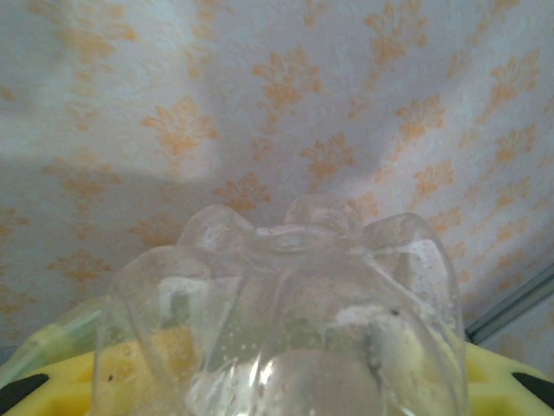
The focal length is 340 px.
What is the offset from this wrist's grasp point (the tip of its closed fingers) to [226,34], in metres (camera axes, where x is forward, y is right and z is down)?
(0.143, -0.034, -0.156)

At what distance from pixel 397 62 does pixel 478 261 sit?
1.368 ft

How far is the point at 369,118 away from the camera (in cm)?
31.3

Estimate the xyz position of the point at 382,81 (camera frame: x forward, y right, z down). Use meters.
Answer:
(0.289, 0.093, -0.109)

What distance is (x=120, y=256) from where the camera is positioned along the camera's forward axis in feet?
1.186

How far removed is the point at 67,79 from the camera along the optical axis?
0.233 metres

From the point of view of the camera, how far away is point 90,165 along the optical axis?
281mm

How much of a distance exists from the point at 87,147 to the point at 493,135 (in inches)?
15.72

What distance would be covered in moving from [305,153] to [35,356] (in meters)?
0.250

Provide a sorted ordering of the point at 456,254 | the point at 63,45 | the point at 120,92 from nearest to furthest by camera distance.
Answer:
the point at 63,45, the point at 120,92, the point at 456,254

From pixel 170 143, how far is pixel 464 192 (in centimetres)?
35.4

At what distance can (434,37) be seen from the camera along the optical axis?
272mm

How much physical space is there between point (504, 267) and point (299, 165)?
0.486 meters

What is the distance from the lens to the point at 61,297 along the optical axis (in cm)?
38.3

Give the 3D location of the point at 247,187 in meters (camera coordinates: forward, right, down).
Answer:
(0.337, -0.025, -0.021)

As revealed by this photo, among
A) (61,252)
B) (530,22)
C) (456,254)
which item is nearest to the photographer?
(530,22)

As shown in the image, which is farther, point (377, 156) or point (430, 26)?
point (377, 156)

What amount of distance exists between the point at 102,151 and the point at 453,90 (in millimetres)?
313

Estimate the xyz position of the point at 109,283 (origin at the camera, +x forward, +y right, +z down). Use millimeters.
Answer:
(387, -187, 86)

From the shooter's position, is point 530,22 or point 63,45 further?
point 530,22

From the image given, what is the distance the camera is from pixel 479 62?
29.8 cm

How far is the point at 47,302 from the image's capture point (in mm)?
382

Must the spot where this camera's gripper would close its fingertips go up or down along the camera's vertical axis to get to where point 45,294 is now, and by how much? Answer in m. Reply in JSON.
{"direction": "down", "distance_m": 0.060}

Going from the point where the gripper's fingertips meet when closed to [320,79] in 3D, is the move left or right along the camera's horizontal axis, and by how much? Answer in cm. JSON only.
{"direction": "right", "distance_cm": 3.8}

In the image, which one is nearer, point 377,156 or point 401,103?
point 401,103

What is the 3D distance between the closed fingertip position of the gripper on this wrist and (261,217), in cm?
27.8

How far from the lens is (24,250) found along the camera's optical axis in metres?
0.326
